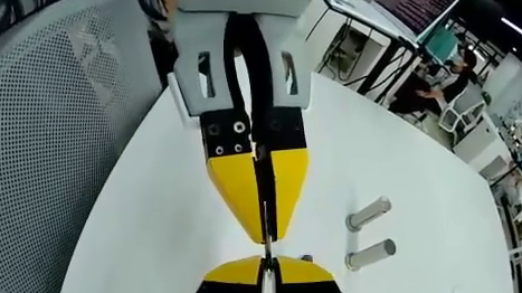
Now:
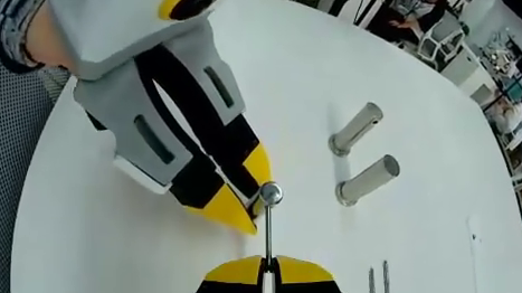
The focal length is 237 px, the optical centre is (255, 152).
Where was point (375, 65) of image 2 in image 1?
[394, 149]
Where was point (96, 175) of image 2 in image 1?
[163, 220]
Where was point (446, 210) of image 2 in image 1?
[435, 281]
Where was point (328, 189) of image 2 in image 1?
[339, 257]
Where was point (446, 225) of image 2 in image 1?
out of view
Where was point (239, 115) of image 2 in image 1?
moved
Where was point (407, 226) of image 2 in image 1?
[397, 292]
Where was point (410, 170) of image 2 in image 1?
[408, 246]
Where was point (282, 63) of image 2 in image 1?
[318, 146]
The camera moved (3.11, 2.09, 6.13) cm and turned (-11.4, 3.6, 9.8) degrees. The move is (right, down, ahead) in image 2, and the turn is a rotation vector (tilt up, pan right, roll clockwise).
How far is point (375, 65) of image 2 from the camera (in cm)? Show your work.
Match in image 1: (394, 149)
Lens distortion: too large to triangulate
Depth by eye ≈ 37.2 cm
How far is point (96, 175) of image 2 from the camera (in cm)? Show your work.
Match in image 1: (163, 220)
Lens distortion: too large to triangulate
Depth by eye ≈ 15.5 cm
